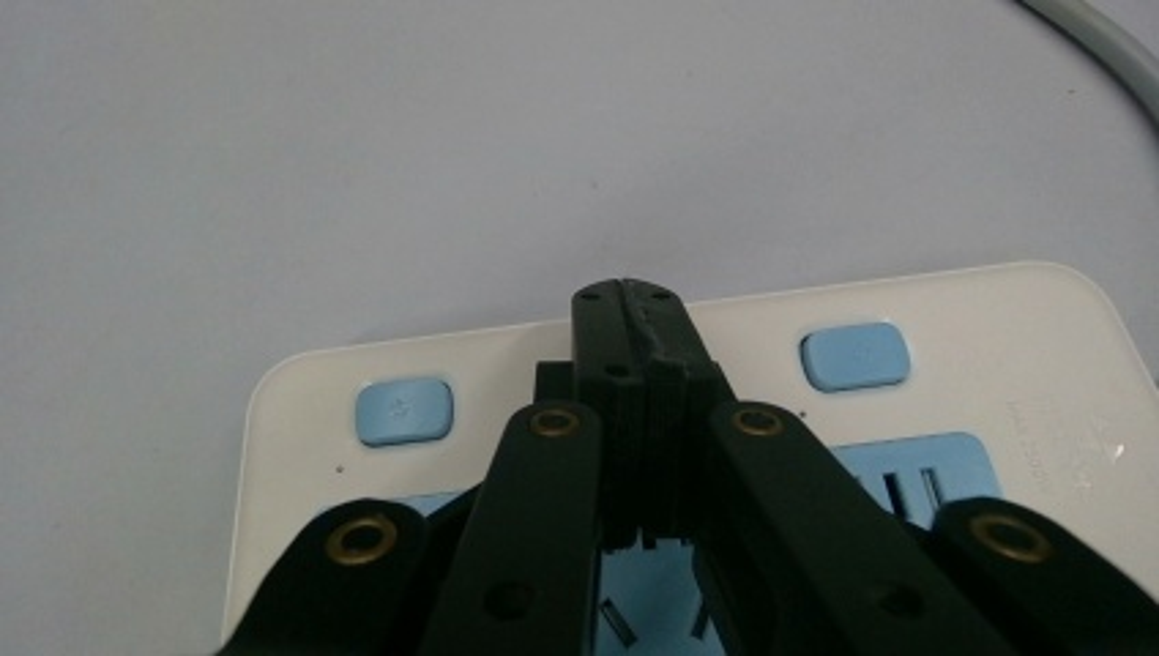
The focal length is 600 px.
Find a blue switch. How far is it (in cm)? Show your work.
Pixel: (854, 356)
Endpoints: (805, 363), (905, 350)
Size in the image = sqrt((905 - 805)^2 + (363 - 350)^2) = 101 px
Actual size: about 1.8 cm
Depth = focal length * actual size / size in the image = 600 * 1.8 / 101 = 10.7 cm
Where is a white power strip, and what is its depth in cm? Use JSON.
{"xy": [1029, 378], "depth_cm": 10.6}
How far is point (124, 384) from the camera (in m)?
0.152
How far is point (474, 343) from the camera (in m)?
0.117
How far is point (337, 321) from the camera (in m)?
0.154
